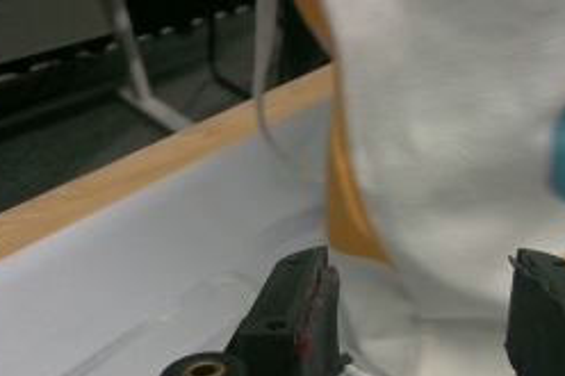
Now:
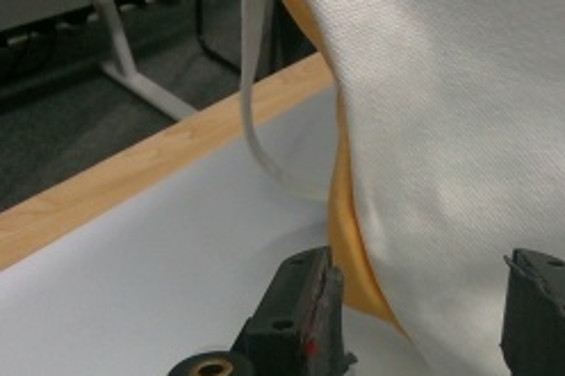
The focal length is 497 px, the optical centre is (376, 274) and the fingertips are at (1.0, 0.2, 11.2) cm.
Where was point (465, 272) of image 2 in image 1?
[434, 195]
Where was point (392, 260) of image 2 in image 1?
[375, 189]
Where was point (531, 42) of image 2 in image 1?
[476, 11]
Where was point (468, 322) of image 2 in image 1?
[437, 241]
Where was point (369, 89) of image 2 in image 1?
[357, 44]
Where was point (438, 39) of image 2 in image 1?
[408, 9]
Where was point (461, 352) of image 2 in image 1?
[431, 267]
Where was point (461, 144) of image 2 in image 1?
[428, 92]
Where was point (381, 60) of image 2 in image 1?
[366, 23]
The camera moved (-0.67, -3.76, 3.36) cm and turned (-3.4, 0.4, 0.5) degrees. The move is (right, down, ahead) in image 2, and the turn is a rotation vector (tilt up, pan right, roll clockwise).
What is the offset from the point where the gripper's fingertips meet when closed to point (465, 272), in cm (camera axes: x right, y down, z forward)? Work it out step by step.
In image 1: (434, 195)
Lens distortion: small
Corrected for the turn = (434, 195) rotated by (3.4, -0.4, -0.5) degrees = (430, 164)
Parallax in y = 164 - 272 = -108 px
Pixels from centre = 164 - 274 = -110 px
Depth = (focal length × move down - pixels from centre × move ahead) / parallax = (497 × (-3.76) - (-110) × 3.36) / (-108) = (-1868.72 - (-369.6)) / (-108) = -1499.12 / (-108) = 13.9 cm
Right of the camera = (x - centre x) × depth / focal length = (465 - 376) × 13.9 / 497 = 2.5 cm
Down from the camera = (y - centre y) × depth / focal length = (272 - 274) × 13.9 / 497 = -0.1 cm
From the fingertips = (right, down, depth) - fingertips = (2.5, -0.1, 13.9) - (1.0, 0.2, 11.2) = (1.5, -0.3, 2.7) cm
Would closing now pinch that exact spot? no
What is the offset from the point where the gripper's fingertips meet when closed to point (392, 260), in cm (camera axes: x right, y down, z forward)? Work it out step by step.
In image 1: (375, 189)
Lens distortion: small
Corrected for the turn = (375, 189) rotated by (3.4, -0.4, -0.5) degrees = (371, 158)
Parallax in y = 158 - 260 = -102 px
Pixels from centre = 158 - 274 = -116 px
Depth = (focal length × move down - pixels from centre × move ahead) / parallax = (497 × (-3.76) - (-116) × 3.36) / (-102) = (-1868.72 - (-389.76)) / (-102) = -1478.96 / (-102) = 14.5 cm
Right of the camera = (x - centre x) × depth / focal length = (392 - 376) × 14.5 / 497 = 0.5 cm
Down from the camera = (y - centre y) × depth / focal length = (260 - 274) × 14.5 / 497 = -0.4 cm
From the fingertips = (right, down, depth) - fingertips = (0.5, -0.4, 14.5) - (1.0, 0.2, 11.2) = (-0.5, -0.6, 3.3) cm
Would closing now pinch that exact spot? no
